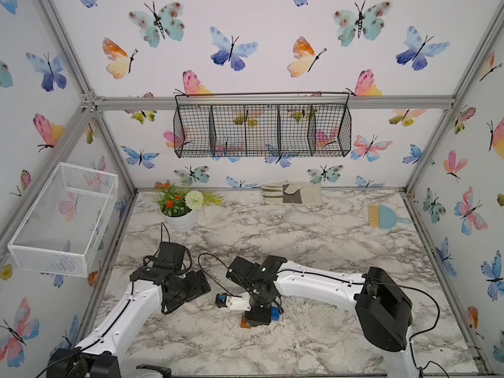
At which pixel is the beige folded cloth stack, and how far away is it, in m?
(308, 193), 1.226 m
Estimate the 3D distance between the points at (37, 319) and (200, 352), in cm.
43.2
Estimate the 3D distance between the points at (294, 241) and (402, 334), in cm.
58.9
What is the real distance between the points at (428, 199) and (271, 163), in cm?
63.8
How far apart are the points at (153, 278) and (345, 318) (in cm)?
59.4
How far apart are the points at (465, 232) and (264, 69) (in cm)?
82.9
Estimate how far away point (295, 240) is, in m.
1.069
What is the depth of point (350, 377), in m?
0.794
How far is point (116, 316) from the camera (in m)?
0.495
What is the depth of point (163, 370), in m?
0.663
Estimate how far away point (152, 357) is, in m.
0.827
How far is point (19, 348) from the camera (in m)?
0.696
